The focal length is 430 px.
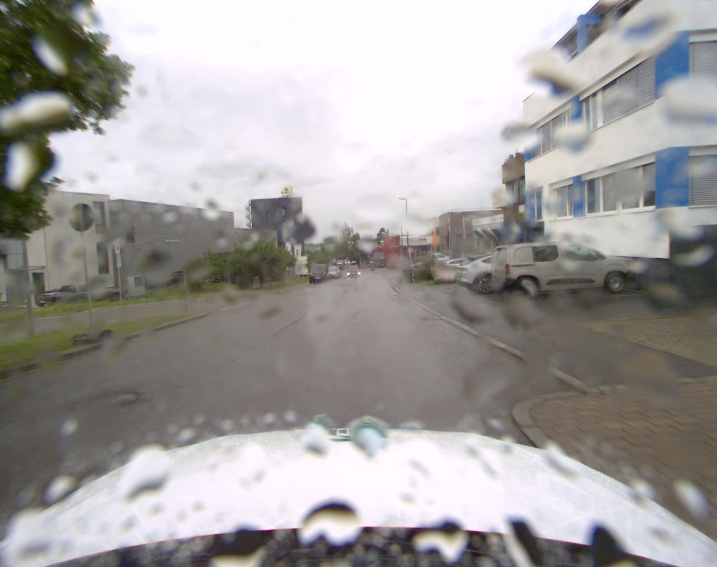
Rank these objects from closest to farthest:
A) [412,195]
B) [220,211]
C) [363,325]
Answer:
[363,325]
[412,195]
[220,211]

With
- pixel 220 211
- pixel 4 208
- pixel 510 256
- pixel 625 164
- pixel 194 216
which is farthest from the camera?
pixel 220 211

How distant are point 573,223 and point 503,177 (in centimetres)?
1584

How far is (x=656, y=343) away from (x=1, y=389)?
9571mm

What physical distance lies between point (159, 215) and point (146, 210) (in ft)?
5.96

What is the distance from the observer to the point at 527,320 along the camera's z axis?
9772 millimetres

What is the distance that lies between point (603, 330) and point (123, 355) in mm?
8805

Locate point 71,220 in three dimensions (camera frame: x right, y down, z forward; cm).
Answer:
(-614, -132, 887)

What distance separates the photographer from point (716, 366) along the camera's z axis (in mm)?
5565

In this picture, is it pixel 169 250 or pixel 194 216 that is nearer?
pixel 169 250

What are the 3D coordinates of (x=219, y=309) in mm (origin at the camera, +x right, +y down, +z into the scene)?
(-5349, 958, 16239)

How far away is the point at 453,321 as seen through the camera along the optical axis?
10808mm

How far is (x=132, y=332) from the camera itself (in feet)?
32.9

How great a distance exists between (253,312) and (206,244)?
122 ft

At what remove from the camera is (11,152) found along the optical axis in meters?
5.60

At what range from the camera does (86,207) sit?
889 cm

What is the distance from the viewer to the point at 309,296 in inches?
885

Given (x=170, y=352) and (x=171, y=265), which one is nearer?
(x=170, y=352)

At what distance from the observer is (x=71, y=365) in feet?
22.7

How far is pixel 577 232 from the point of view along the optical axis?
716 inches

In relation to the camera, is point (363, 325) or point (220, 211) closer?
point (363, 325)

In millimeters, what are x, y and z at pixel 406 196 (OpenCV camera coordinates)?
(4521, -8218, 41065)

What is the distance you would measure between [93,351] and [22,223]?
103 inches
